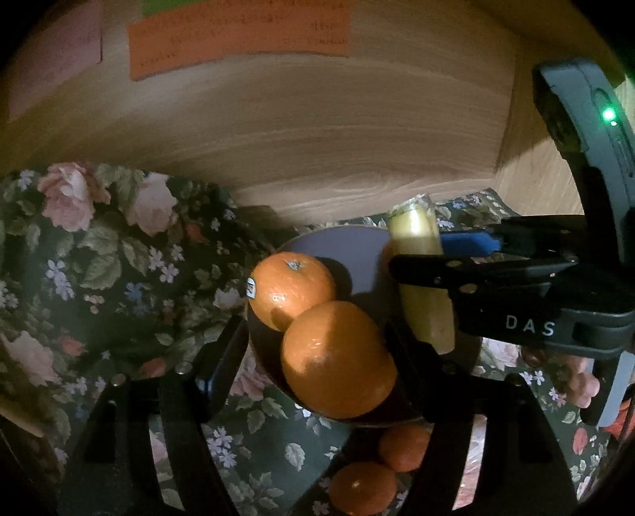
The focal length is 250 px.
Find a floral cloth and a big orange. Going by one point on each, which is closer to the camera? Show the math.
Floral cloth: at (124, 269), depth ≈ 12.5 cm
Big orange: at (287, 283), depth ≈ 15.3 cm
Depths: 12.5 < 15.3
Closer: floral cloth
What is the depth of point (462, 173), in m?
0.327
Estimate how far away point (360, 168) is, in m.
0.269
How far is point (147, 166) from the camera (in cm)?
18.1
